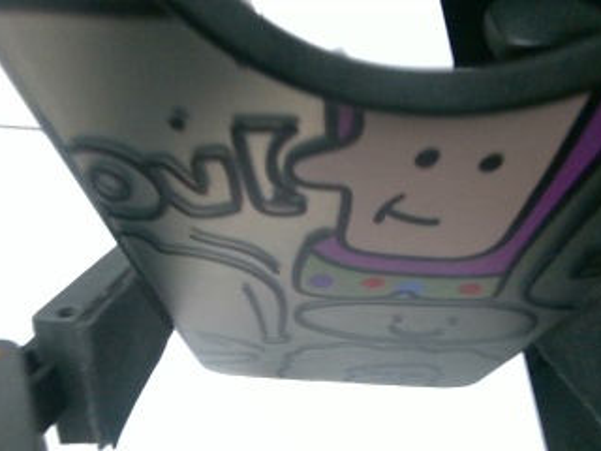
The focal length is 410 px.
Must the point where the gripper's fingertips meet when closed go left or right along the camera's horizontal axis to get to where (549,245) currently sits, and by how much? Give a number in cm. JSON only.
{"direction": "right", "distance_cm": 2.2}

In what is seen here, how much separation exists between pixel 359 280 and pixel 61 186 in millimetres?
223

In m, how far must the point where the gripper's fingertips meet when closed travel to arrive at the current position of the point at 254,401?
0.084

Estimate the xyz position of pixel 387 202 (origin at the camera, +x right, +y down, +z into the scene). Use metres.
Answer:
(0.010, -0.003, 0.047)

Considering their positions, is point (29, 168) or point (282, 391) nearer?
point (282, 391)

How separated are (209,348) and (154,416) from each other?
92mm

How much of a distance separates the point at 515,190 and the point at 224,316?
5.3 centimetres

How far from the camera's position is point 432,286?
6.1 cm

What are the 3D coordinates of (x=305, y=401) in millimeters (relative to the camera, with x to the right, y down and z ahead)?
(2, 70, 163)

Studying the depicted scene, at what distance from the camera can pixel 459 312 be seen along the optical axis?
6.8 cm

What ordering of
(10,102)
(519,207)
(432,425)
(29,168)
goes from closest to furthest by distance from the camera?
(519,207) < (432,425) < (29,168) < (10,102)

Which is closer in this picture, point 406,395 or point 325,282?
point 325,282

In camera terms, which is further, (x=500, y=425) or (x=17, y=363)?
(x=500, y=425)

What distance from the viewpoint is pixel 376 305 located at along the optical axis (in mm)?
67

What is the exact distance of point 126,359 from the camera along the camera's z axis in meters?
0.075

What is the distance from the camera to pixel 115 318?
0.232ft

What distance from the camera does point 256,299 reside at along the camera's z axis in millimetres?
69

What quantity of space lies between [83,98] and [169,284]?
3.6cm

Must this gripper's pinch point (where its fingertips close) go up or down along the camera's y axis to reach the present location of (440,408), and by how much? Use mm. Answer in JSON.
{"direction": "down", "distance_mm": 66}

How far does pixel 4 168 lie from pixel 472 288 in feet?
0.879

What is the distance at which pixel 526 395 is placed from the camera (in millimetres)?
164

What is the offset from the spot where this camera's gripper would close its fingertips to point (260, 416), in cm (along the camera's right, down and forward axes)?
(-2.6, 6.7, 4.6)

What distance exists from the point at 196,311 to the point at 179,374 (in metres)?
0.109

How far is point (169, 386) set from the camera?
16.5 centimetres

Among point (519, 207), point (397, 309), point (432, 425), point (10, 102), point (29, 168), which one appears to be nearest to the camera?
point (519, 207)

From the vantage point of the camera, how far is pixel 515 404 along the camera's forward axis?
0.531 ft

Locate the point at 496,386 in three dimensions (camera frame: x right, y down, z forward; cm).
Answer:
(8.1, 6.6, 16.7)
